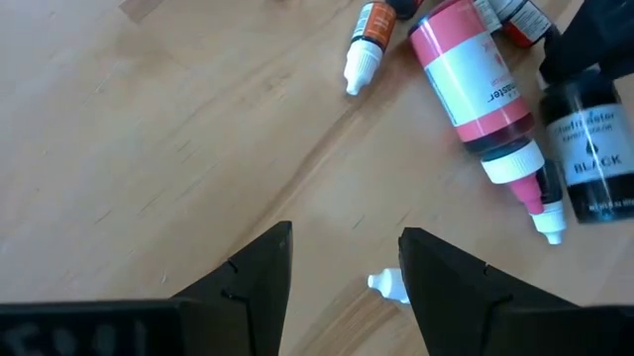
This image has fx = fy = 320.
How much left-right adjustment before the fingers are lined up with the pink-labelled bottle at (x=470, y=77)?
right by 6.4 cm
Needed: the hand-frame displacement taking the fingertips to the dark food coloring bottle at (x=584, y=115).
right by 13.1 cm, up by 3.1 cm, forward by 7.5 cm
Determine the axial distance between the fingertips and the pink-labelled bottle at (x=470, y=77).
6.9 cm
